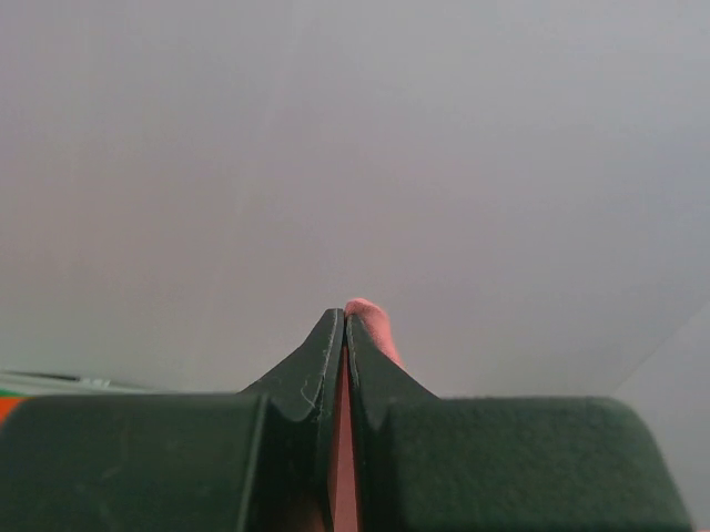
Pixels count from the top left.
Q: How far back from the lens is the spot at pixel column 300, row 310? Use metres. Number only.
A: 0.648
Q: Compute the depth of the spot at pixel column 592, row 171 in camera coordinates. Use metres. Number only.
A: 0.599
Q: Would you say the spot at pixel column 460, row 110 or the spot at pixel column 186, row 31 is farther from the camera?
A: spot at pixel column 460, row 110
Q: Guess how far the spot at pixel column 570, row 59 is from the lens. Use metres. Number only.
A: 0.513
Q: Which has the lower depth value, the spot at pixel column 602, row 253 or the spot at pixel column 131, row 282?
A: spot at pixel column 131, row 282
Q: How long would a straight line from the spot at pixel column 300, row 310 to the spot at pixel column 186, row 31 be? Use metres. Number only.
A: 0.380
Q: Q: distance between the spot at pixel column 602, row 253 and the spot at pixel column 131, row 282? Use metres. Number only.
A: 0.702
